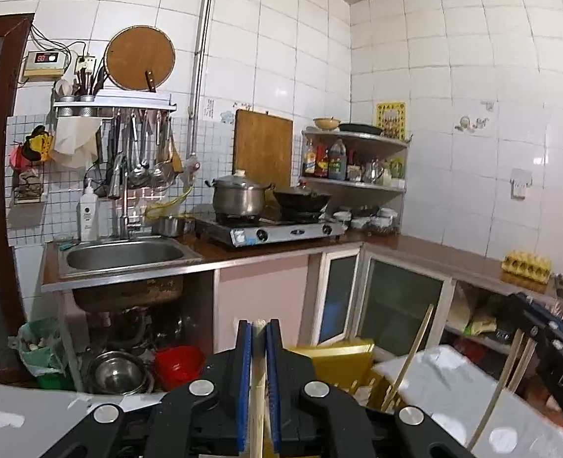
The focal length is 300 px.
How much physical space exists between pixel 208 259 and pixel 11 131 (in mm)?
1081

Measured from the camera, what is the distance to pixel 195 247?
1223 mm

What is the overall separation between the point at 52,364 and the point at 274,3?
93.23 inches

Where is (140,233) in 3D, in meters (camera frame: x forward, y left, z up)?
(1.344, 0.669, -0.012)

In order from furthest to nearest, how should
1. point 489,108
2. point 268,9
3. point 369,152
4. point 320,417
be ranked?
point 369,152, point 268,9, point 489,108, point 320,417

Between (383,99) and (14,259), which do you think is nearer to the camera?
(14,259)

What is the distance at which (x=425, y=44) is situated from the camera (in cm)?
174.4

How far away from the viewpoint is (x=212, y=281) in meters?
1.090

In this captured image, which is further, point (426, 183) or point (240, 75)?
point (426, 183)

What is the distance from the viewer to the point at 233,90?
1.615 metres

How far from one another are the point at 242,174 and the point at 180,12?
1014 millimetres

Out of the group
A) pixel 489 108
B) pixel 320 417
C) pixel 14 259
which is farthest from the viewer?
pixel 489 108

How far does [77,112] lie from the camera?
1.028 metres

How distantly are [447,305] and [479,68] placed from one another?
1.520m

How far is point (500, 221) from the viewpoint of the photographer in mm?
1522

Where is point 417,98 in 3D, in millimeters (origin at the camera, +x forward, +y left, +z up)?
(1879, -969, 935)

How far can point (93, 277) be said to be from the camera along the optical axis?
775 millimetres

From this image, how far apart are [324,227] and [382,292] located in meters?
0.492

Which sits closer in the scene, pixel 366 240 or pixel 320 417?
pixel 320 417

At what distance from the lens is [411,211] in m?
2.000

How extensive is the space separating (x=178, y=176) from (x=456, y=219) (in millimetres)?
1685

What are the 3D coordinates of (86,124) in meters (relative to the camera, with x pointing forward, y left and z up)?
(1.025, 0.793, 0.455)

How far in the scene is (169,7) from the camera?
1246mm
